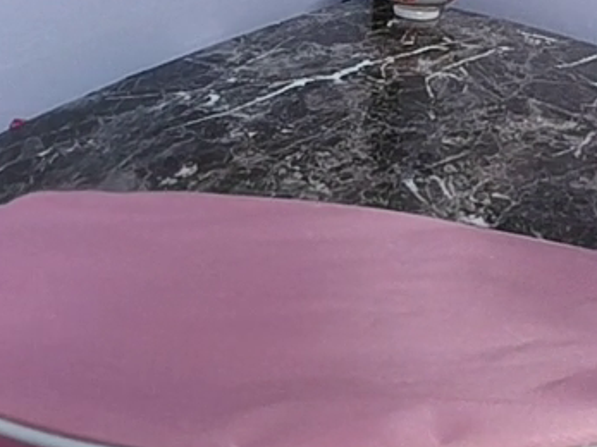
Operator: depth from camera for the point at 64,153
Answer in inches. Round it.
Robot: 14
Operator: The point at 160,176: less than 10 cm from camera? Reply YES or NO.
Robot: NO
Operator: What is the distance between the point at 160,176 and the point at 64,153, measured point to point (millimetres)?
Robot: 82
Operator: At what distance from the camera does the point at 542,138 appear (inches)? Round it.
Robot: 15
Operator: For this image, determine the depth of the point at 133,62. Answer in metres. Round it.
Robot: 0.51
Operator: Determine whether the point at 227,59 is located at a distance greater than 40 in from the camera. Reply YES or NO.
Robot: NO
